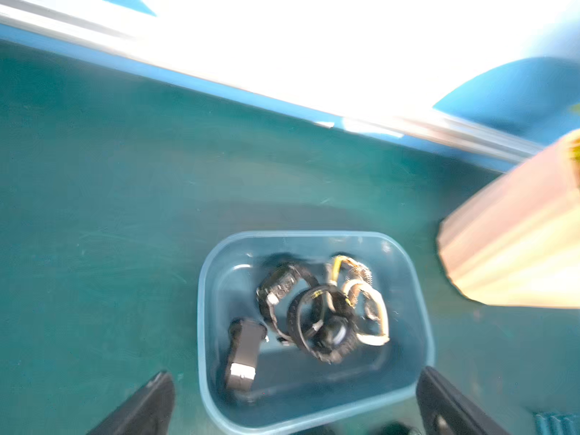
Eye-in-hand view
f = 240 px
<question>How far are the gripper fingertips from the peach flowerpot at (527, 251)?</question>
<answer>I'd put it at 31.8 cm.</answer>
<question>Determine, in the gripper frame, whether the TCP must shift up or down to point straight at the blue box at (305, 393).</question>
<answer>You'd move down.</answer>
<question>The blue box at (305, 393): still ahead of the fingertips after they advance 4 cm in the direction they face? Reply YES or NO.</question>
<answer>YES</answer>
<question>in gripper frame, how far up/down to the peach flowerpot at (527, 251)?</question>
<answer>Move the gripper 5.8 cm down.</answer>
